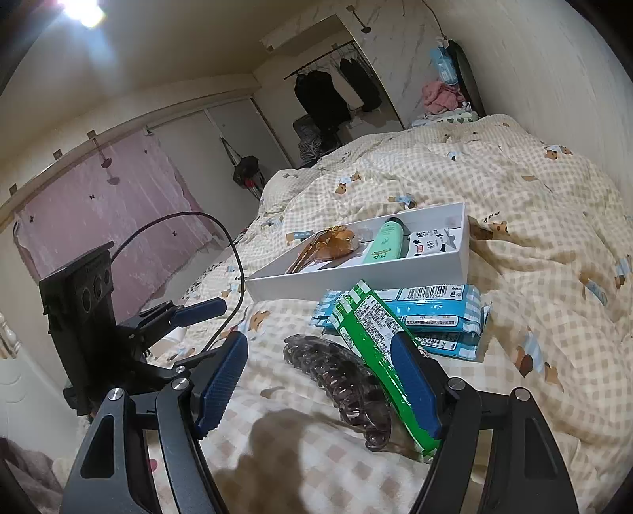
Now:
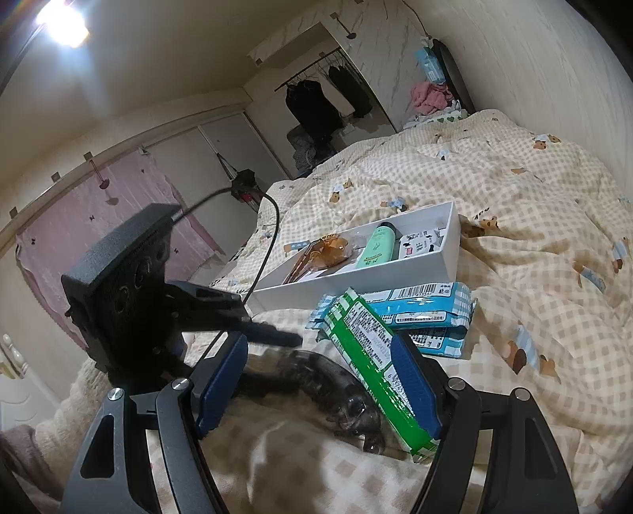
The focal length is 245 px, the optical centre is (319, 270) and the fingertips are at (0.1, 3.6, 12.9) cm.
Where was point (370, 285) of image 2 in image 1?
[377, 282]
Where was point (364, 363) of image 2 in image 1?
[376, 360]
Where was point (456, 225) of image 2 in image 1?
[466, 227]
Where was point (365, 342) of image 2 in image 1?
[377, 338]
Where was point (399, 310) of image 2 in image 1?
[409, 312]
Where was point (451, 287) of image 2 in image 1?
[462, 290]
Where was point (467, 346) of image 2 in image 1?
[480, 349]
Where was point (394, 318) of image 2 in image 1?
[404, 320]
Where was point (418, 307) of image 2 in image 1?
[429, 310]
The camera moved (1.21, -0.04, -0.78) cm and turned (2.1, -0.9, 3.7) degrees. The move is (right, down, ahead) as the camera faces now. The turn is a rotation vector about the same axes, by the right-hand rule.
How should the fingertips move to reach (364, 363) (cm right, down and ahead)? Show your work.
Same point in image 1: (376, 360)
Lens distortion: too large to triangulate
Depth ~ 14.0 cm
Right of the camera ~ 2.7 cm
Down from the camera ~ 5.7 cm
Offset = (right, down, depth) - fingertips = (2.7, 5.7, 14.0) - (0.1, 3.6, 12.9) = (2.6, 2.1, 1.1) cm
Between the fingers? no
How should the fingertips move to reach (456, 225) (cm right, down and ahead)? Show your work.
Same point in image 1: (466, 227)
Lens distortion: too large to triangulate
Depth ~ 25.3 cm
Right of the camera ~ 16.3 cm
Down from the camera ~ -5.3 cm
Offset = (right, down, depth) - fingertips = (16.3, -5.3, 25.3) - (0.1, 3.6, 12.9) = (16.2, -8.9, 12.4) cm
Between the fingers? no
